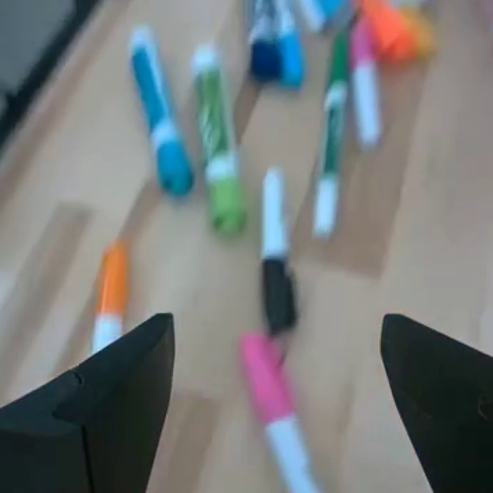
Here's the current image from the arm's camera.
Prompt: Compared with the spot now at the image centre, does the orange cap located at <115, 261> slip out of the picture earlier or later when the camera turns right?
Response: earlier

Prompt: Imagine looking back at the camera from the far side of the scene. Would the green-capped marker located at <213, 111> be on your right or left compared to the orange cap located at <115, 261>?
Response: left

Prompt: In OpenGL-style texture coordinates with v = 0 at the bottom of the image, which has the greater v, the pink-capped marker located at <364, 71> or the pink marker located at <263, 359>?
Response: the pink-capped marker

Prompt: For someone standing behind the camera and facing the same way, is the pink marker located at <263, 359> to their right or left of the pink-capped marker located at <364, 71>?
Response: left

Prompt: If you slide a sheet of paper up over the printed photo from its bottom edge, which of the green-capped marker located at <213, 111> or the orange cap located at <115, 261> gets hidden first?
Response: the orange cap

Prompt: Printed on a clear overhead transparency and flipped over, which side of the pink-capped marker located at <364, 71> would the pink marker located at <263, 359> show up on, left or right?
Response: right

